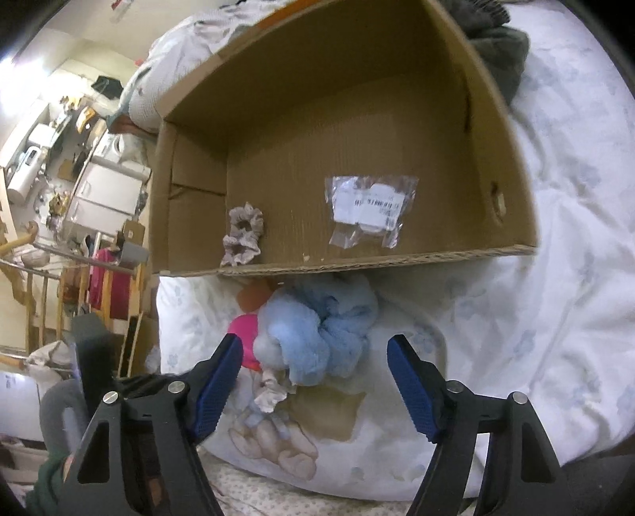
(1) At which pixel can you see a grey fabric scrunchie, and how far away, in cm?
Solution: 243,234, 24.4 cm
